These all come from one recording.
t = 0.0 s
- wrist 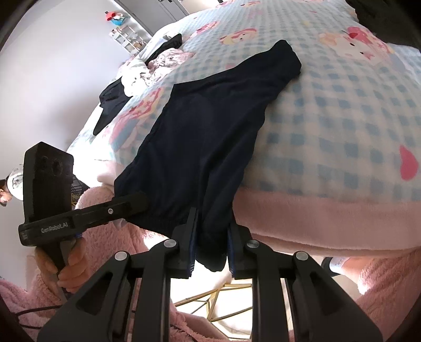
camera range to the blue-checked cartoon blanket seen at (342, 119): 0.118 metres
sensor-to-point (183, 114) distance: 0.219 metres
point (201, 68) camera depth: 0.301 metres
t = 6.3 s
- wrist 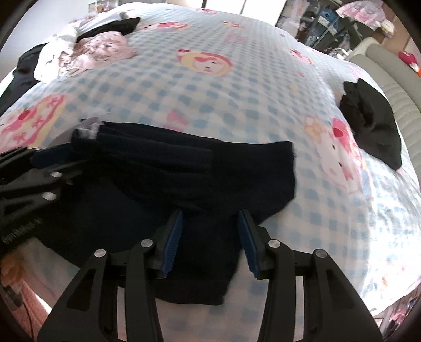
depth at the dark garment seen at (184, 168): 0.125 metres
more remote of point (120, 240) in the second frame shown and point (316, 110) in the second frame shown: point (316, 110) in the second frame shown
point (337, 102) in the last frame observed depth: 0.359 metres
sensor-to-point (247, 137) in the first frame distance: 0.144 metres
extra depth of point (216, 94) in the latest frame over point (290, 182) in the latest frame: 0.069 metres
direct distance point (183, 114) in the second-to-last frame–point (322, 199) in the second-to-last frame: 0.202 metres
